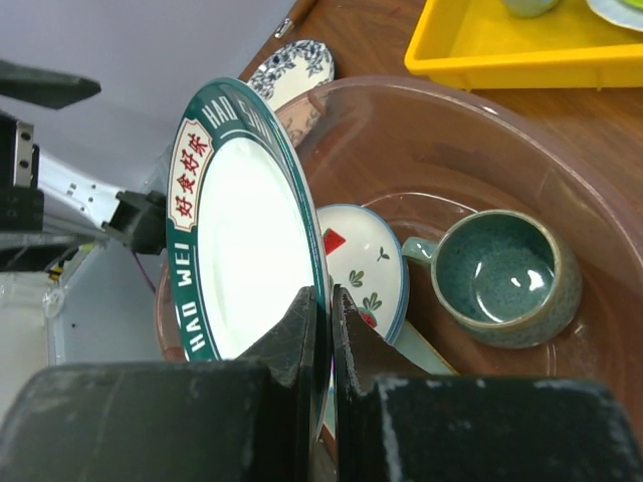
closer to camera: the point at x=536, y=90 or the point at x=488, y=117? point at x=488, y=117
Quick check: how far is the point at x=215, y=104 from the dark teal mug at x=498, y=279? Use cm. 28.1
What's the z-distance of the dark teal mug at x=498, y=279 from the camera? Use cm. 35.5
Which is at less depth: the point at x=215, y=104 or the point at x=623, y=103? point at x=215, y=104
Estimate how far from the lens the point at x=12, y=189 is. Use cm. 26.9
